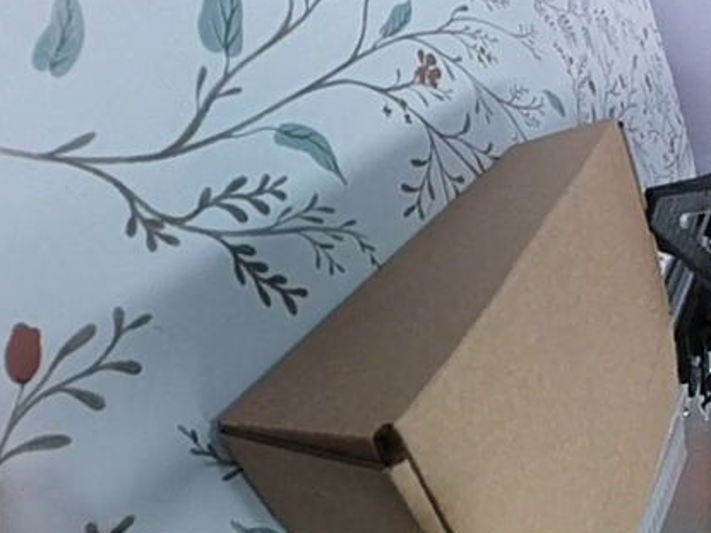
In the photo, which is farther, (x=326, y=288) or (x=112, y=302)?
(x=326, y=288)

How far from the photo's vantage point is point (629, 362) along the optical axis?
178 millimetres

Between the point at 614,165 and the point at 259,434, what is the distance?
0.152 metres

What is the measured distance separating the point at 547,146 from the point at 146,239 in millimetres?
150

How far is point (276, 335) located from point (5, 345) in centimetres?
6.6

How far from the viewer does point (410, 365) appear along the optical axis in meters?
0.108

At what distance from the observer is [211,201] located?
0.133 metres

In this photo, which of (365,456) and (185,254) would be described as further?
(185,254)

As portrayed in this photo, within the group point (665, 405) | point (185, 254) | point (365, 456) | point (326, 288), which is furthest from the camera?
point (665, 405)

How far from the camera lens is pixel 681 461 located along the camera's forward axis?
0.428 metres

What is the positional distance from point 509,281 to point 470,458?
4.0 cm

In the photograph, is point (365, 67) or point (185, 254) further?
point (365, 67)

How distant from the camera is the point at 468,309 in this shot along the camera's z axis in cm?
11.9

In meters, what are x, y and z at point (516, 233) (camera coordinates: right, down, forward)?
(0.041, -0.008, 0.144)

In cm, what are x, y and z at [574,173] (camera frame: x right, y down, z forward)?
(6.5, -2.8, 16.5)

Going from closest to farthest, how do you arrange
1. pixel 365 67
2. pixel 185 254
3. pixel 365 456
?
pixel 365 456
pixel 185 254
pixel 365 67

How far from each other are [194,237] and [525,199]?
0.095 m

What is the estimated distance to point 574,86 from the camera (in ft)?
1.030

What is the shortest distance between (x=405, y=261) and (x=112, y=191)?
8.4 centimetres

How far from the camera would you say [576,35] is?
33.2 centimetres

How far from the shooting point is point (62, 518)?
0.098m

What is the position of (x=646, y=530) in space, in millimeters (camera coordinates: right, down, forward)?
(208, 187, 352)

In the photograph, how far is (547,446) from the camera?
12.9 cm
